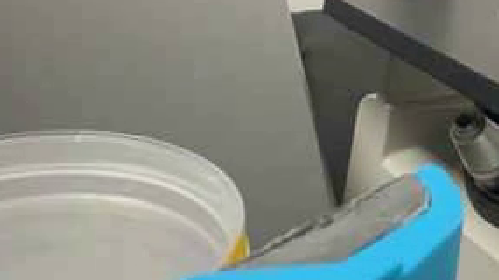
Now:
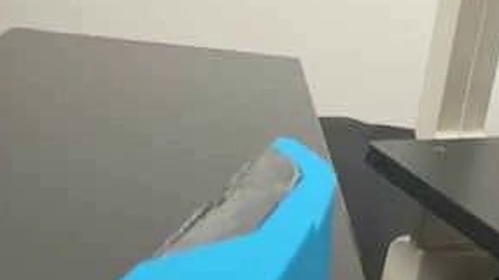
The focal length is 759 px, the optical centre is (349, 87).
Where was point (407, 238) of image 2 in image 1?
[374, 95]
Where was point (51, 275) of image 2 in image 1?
out of view
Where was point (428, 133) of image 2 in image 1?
out of view
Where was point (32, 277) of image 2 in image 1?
out of view
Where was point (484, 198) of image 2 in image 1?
[444, 33]
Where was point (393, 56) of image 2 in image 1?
out of view
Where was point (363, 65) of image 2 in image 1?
out of view
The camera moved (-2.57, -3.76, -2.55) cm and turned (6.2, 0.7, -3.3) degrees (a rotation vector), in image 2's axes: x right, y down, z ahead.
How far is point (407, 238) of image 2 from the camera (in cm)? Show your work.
In image 1: (374, 95)
Lens distortion: small
Without the rotation = (374, 95) rotated by (-6.2, -0.7, 3.3) degrees = (362, 179)
Parallax in y = 179 - 238 = -59 px
Pixels from centre = 179 - 87 = 92 px
Depth = (focal length · move down - pixels from centre · move ahead) / parallax = (759 · (-3.76) - 92 · (-2.55)) / (-59) = (-2853.84 - (-234.6)) / (-59) = -2619.24 / (-59) = 44.4 cm
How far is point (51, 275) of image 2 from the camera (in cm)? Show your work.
In image 1: out of view, so can't triangulate
Estimated depth ≈ 28.6 cm
